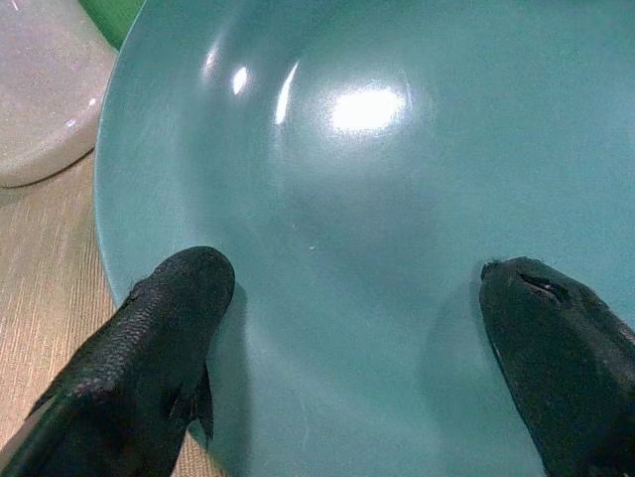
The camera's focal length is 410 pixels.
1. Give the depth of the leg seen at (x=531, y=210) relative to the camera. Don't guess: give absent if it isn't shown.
absent
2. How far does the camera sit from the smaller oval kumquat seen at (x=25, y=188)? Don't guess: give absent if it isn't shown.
absent
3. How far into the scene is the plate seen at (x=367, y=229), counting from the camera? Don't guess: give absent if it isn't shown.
I'd say 11.5 cm.
